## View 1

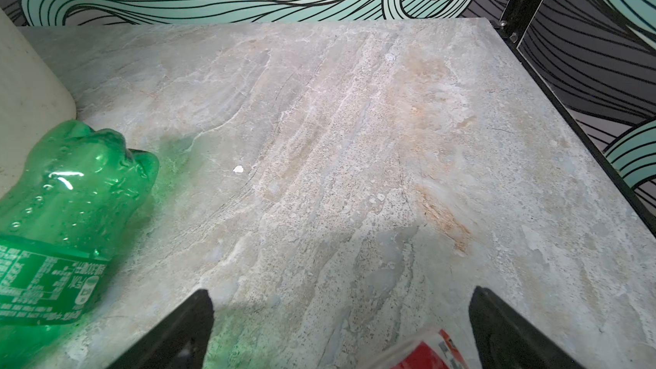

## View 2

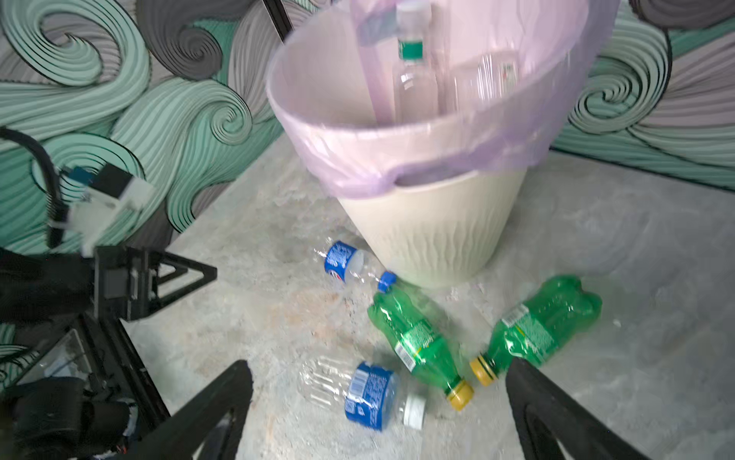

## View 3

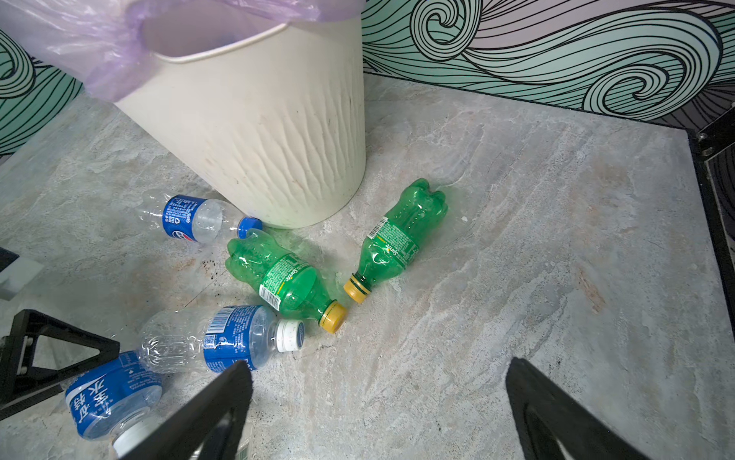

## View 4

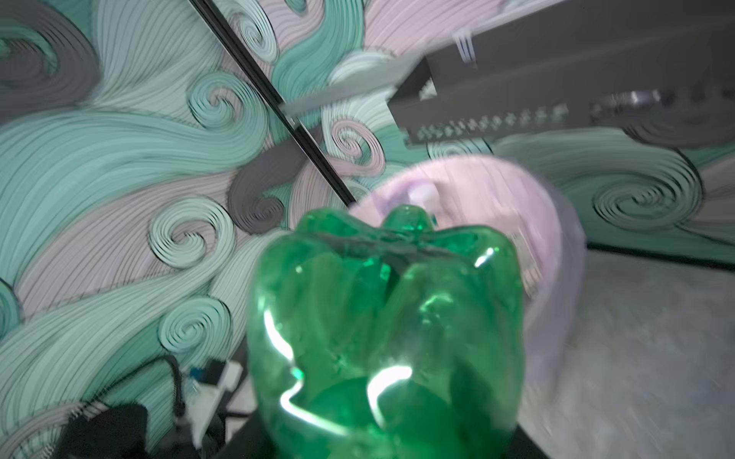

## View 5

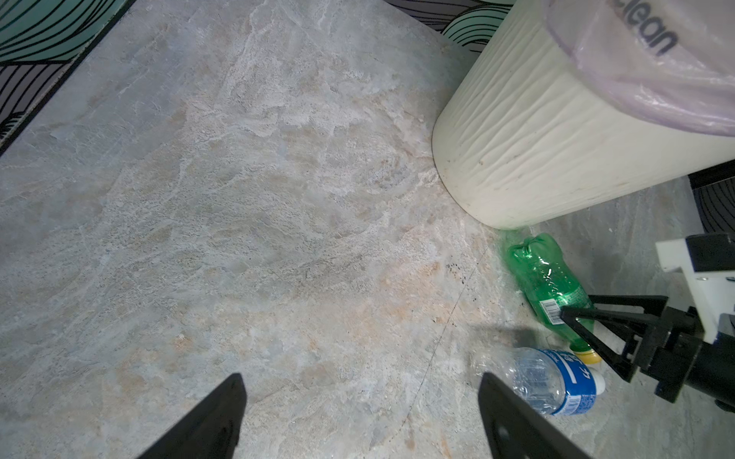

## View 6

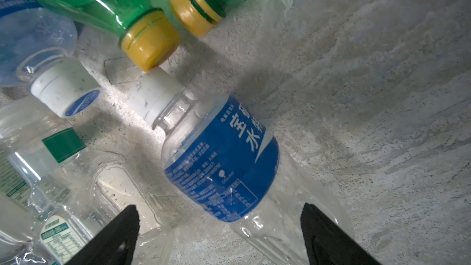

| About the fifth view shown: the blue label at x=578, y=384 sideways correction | right 24 cm |
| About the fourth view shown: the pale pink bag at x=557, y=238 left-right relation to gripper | right |
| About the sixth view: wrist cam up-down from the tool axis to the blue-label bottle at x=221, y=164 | up 2 cm |
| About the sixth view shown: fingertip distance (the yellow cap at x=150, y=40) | 9 cm |
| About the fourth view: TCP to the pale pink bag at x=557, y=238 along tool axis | 11 cm |
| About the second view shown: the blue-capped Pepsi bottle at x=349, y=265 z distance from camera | 41 cm |
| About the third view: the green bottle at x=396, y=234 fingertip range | 21 cm |
